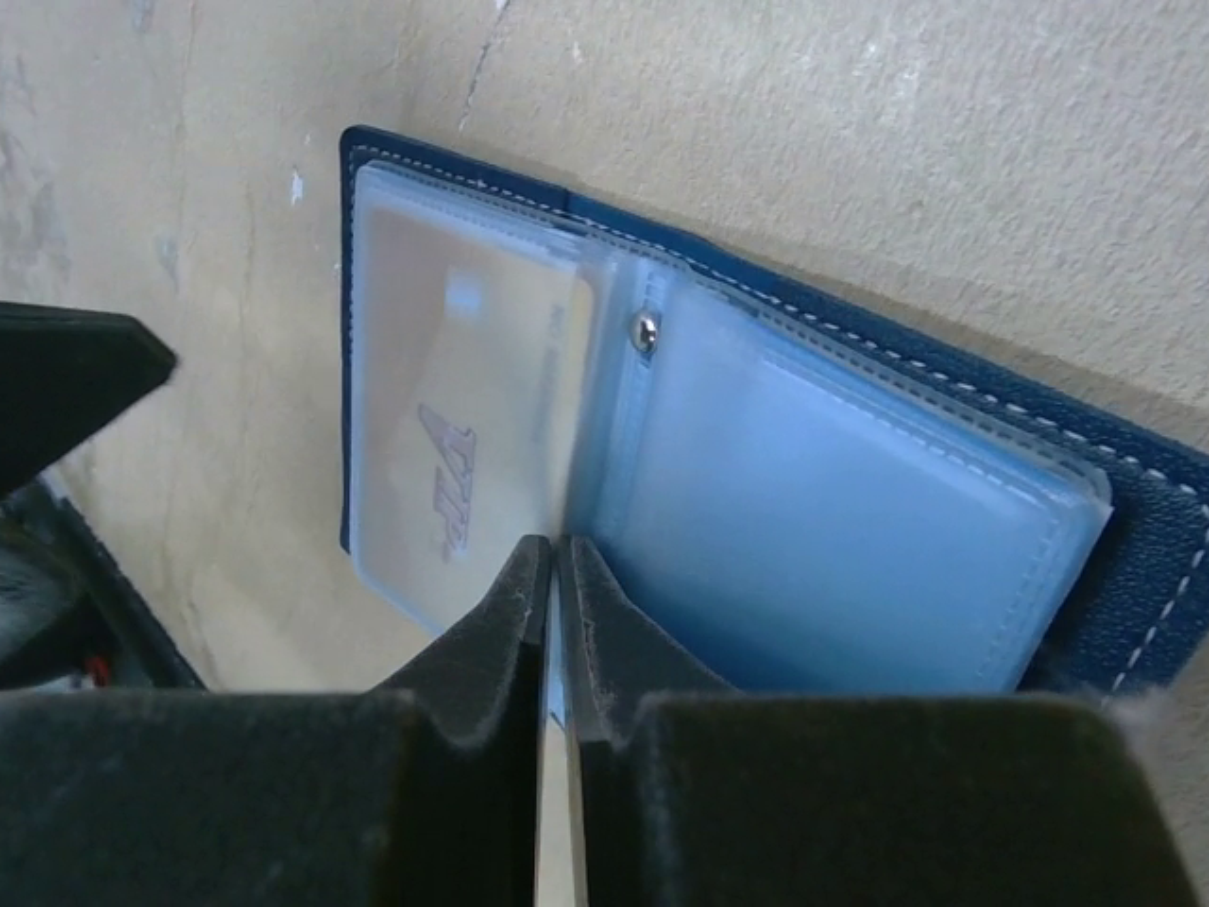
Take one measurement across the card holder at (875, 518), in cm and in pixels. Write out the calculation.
Real size ≈ 14.9 cm
Edge pixels: (345, 361), (1208, 628)
Apparent size = √((1208 − 345)² + (628 − 361)²) = 903 px
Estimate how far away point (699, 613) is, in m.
0.126
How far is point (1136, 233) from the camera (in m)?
0.085
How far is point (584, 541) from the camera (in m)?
0.135
